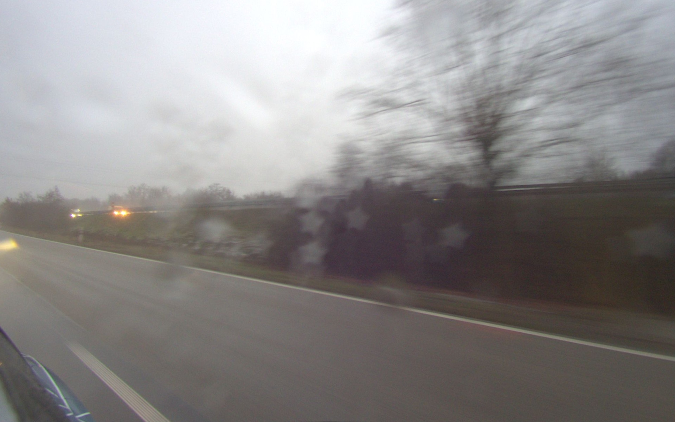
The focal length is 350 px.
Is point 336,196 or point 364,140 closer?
point 336,196

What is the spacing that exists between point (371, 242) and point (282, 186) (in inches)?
209

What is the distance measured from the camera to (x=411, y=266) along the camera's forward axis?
35.3 feet

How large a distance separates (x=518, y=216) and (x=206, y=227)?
28068mm

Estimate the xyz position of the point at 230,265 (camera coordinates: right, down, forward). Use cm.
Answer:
(-427, 226, 1473)

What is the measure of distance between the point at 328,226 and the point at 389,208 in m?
4.29

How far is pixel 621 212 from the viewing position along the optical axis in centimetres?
856

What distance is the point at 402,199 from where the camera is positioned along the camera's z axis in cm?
1160

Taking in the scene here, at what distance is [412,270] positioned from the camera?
10.9 meters

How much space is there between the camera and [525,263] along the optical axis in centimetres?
1007

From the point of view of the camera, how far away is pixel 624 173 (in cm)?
816

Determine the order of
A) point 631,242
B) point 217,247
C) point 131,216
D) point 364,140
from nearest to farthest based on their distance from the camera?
point 631,242, point 364,140, point 217,247, point 131,216

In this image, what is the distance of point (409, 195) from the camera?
1164 cm

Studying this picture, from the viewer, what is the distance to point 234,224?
2981 centimetres

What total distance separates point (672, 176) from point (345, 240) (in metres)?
9.46

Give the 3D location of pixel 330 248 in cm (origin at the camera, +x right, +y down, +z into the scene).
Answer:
(-7, 139, 1284)

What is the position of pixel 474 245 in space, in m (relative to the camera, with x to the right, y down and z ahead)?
(4.85, 1.19, 12.00)

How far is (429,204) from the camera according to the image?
38.9 ft

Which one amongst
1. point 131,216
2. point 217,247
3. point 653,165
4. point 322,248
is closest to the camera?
point 653,165

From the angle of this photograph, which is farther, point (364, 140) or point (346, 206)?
point (364, 140)

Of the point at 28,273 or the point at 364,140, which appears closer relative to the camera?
the point at 28,273

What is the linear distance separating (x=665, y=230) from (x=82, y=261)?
56.8ft

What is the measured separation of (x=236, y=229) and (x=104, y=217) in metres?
39.1
